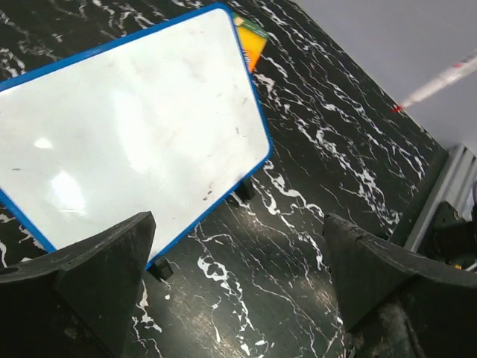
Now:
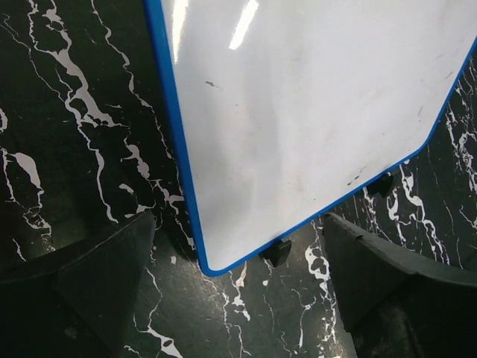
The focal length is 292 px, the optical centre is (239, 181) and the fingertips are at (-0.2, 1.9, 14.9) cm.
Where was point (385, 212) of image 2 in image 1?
[265, 211]
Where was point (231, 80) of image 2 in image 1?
[33, 163]
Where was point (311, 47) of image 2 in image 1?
[85, 127]
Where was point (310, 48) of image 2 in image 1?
[85, 127]
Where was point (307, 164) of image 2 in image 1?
[142, 195]
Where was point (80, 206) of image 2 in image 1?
out of view
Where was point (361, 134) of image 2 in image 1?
[185, 162]
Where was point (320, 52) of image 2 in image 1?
[95, 127]
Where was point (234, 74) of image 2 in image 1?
[33, 159]
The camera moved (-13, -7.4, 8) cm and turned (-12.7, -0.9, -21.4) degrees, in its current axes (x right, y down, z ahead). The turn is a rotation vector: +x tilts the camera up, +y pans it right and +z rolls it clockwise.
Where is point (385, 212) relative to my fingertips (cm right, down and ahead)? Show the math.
In image 1: (265, 211)
Lens distortion: small
Corrected for the turn = (265, 211) rotated by (12.7, 0.9, 21.4) degrees = (269, 156)
Disparity in x = 269 − 385 = -116 px
Pixels from centre = 269 − 239 = 30 px
Depth = (focal length × move right − pixels from centre × move ahead) / disparity = (292 × (-13) − 30 × 8) / (-116) = (-3796 − 240) / (-116) = -4036 / (-116) = 34.8 cm
Right of the camera ≈ 17.6 cm
Down from the camera ≈ 3.8 cm
Offset = (right, down, depth) − fingertips = (17.6, 3.8, 34.8) − (-0.2, 1.9, 14.9) = (17.8, 1.9, 19.9) cm
Between the fingers? no
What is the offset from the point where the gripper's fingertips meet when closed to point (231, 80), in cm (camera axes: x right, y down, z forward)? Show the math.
In image 1: (33, 163)
Lens distortion: small
Corrected for the turn = (33, 163) rotated by (12.7, 0.9, 21.4) degrees = (60, 19)
Disparity in x = 60 − 231 = -171 px
Pixels from centre = 60 − 239 = -179 px
Depth = (focal length × move right − pixels from centre × move ahead) / disparity = (292 × (-13) − (-179) × 8) / (-171) = (-3796 − (-1432)) / (-171) = -2364 / (-171) = 13.8 cm
Right of the camera = (x − centre x) × depth / focal length = (231 − 239) × 13.8 / 292 = -0.4 cm
Down from the camera = (y − centre y) × depth / focal length = (80 − 181) × 13.8 / 292 = -4.8 cm
Offset = (right, down, depth) − fingertips = (-0.4, -4.8, 13.8) − (-0.2, 1.9, 14.9) = (-0.2, -6.7, -1.1) cm
Between the fingers? no
